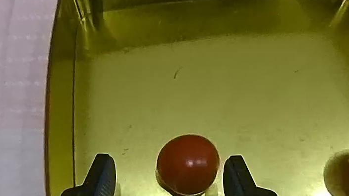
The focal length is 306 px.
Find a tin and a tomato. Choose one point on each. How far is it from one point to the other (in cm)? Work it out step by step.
Tin: at (61, 65), depth ~ 15.8 cm
Tomato: at (187, 163), depth ~ 14.0 cm
Difference in the image plane ~ 8.2 cm
Depth difference = 15.8 - 14.0 = 1.8 cm
Straight-line distance = sqrt(difference in the image plane**2 + depth difference**2) = sqrt(8.2**2 + 1.8**2) = 8.4 cm
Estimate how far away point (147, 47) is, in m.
0.207
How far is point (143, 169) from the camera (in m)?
0.165
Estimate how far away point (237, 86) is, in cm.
19.2
